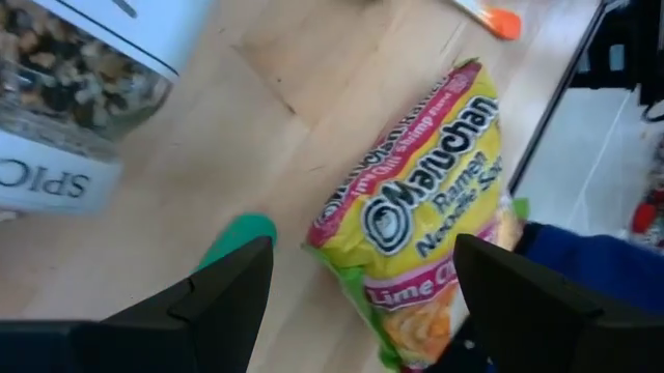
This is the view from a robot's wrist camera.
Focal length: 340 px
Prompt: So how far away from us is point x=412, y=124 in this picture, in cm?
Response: 15.8 cm

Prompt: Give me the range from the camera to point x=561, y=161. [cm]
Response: 261.4 cm

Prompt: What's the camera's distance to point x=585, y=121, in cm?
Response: 274.6 cm

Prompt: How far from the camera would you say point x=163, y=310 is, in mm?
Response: 61 mm

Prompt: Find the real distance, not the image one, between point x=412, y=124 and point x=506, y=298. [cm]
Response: 9.7 cm

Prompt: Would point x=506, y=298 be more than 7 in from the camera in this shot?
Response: Nope

